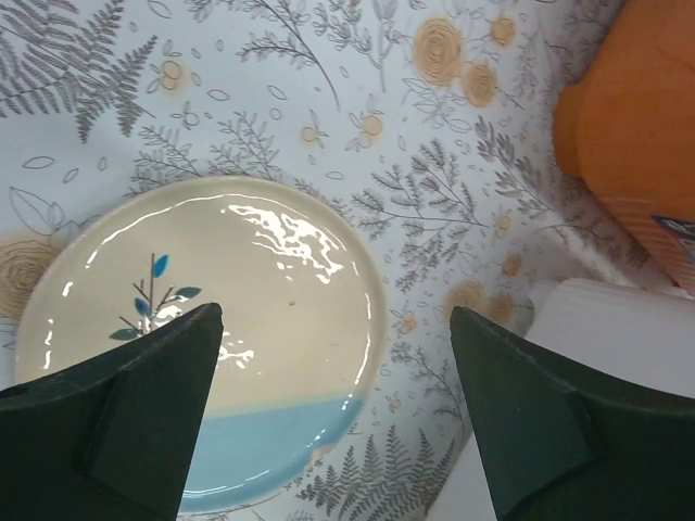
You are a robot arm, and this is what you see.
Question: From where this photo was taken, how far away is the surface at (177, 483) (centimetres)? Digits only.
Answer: 11.3

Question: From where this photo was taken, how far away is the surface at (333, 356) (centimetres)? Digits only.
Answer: 29.3

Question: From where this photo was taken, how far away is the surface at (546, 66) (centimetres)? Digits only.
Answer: 31.0

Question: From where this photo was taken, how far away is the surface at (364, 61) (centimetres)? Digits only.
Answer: 25.0

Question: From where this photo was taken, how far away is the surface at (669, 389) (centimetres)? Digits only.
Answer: 23.8

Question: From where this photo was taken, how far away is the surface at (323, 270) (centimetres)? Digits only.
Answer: 27.3

